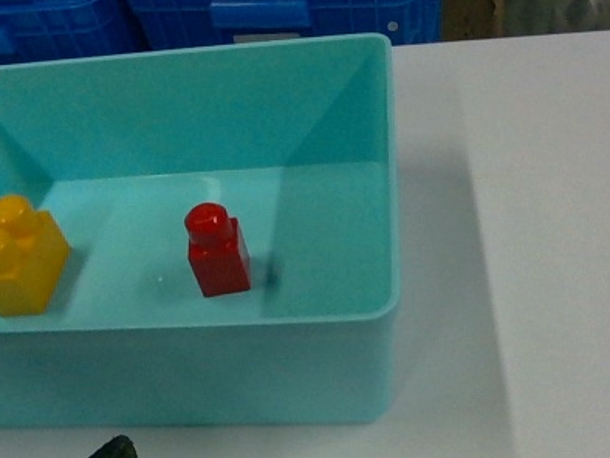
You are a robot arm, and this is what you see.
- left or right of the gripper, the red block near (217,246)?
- The answer is left.
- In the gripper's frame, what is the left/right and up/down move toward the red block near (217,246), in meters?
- You'd move 0.079 m left and 0.095 m down.
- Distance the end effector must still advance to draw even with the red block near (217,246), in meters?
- Estimated 0.244 m.
